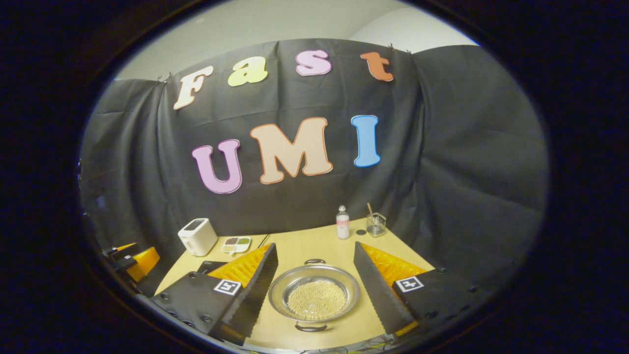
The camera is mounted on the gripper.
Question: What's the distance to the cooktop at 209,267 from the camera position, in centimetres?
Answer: 48 centimetres

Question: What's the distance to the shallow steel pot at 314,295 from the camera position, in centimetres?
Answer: 39 centimetres

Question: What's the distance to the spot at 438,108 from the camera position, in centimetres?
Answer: 66 centimetres

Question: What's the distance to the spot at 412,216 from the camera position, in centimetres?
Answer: 94 centimetres

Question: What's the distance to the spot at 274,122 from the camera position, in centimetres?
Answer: 72 centimetres

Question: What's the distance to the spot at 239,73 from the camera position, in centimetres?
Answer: 61 centimetres

